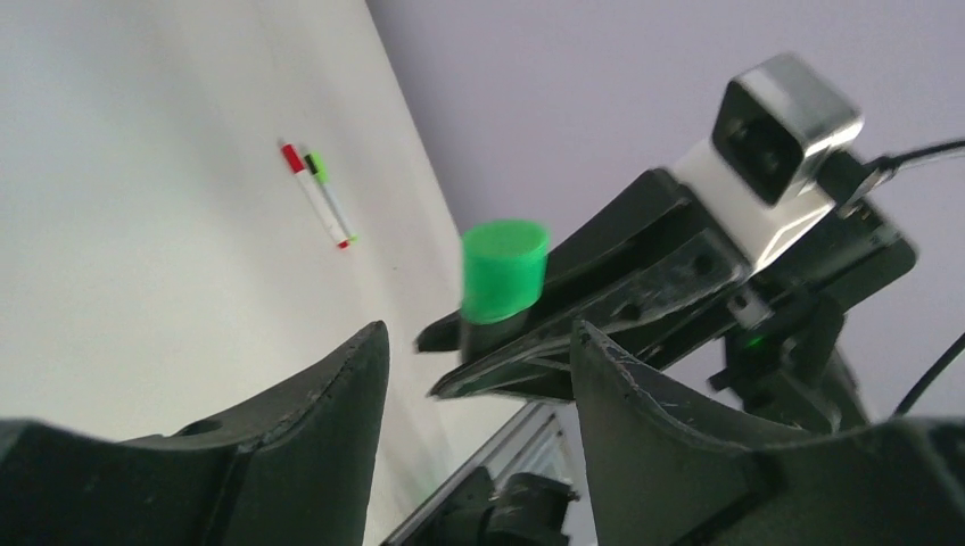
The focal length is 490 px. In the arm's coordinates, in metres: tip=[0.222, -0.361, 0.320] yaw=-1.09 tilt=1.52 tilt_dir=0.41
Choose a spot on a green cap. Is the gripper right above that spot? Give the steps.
Green cap: at (508, 243)
Going straight down, the gripper lands at: (94, 473)
Gap right in the picture ≈ -0.010 m, after correcting for the viewing angle (in raw pixels, the point is right of the landing spot)
Gap up in the picture ≈ 0.019 m
Picture right, in the arm's axes = (cos(yaw), sin(yaw)) = (cos(-1.09), sin(-1.09)) = (0.462, -0.887)
Picture up, in the arm's axes = (-sin(yaw), cos(yaw)) = (0.887, 0.462)
Move = gap right × picture right + gap up × picture up = -0.010 × (0.462, -0.887) + 0.019 × (0.887, 0.462) = (0.012, 0.018) m
Target = tip + move = (0.222, -0.361) + (0.012, 0.018) = (0.234, -0.343) m
Distance to move = √(0.012² + 0.018²) = 0.022 m
Lined up (within 0.02 m)? 0.022 ≥ 0.02, so no
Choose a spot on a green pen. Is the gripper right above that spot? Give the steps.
Green pen: at (316, 167)
Going straight down, the gripper lands at: (94, 473)
Gap right in the picture ≈ 0.081 m
Gap up in the picture ≈ 0.329 m
Picture right, in the arm's axes = (cos(yaw), sin(yaw)) = (cos(-1.09), sin(-1.09)) = (0.462, -0.887)
Picture up, in the arm's axes = (-sin(yaw), cos(yaw)) = (0.887, 0.462)
Move = gap right × picture right + gap up × picture up = 0.081 × (0.462, -0.887) + 0.329 × (0.887, 0.462) = (0.329, 0.080) m
Target = tip + move = (0.222, -0.361) + (0.329, 0.080) = (0.551, -0.281) m
Distance to move = √(0.329² + 0.080²) = 0.339 m
Lined up (within 0.02 m)? 0.339 ≥ 0.02, so no
